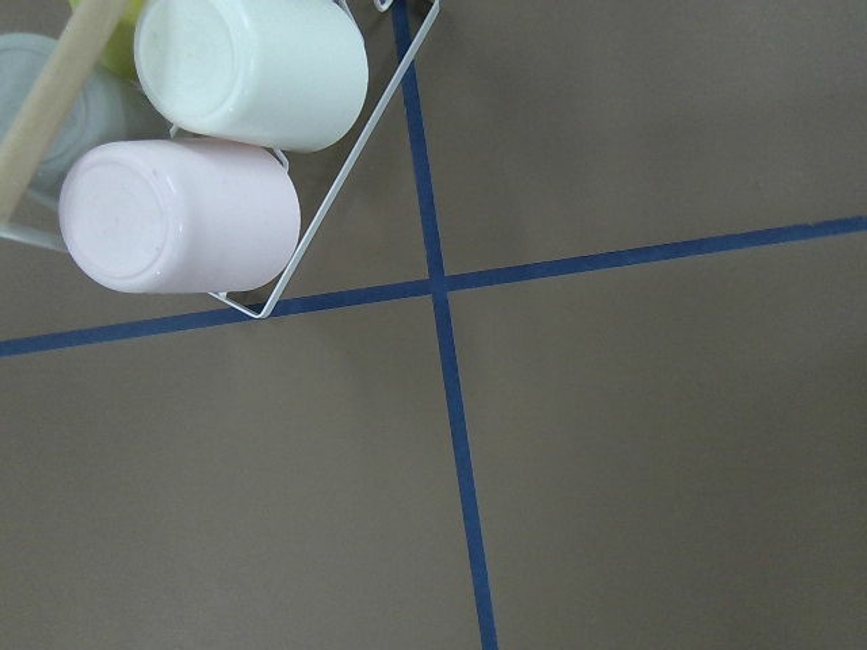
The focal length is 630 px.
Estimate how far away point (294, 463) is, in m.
0.400
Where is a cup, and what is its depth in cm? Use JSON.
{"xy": [160, 215], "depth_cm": 23.6}
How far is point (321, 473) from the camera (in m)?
0.400
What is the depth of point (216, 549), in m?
0.403
